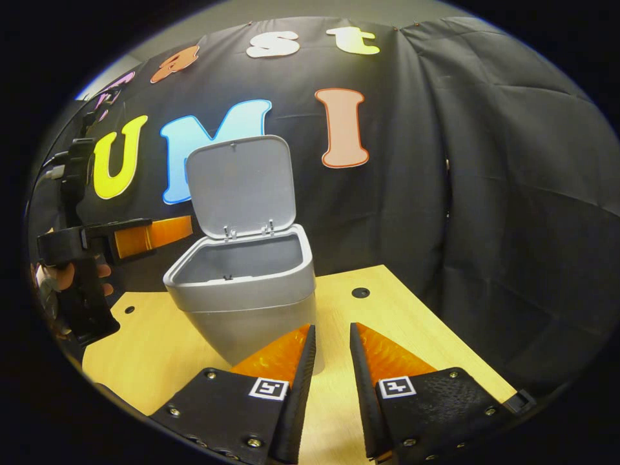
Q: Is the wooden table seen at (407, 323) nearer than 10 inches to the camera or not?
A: no
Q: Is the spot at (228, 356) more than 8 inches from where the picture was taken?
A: yes
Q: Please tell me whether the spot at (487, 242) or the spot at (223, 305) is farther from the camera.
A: the spot at (487, 242)
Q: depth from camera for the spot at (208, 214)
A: 14.1 inches
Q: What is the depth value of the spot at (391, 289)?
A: 22.3 inches
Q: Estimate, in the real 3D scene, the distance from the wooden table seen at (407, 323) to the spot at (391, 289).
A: 6.6 inches
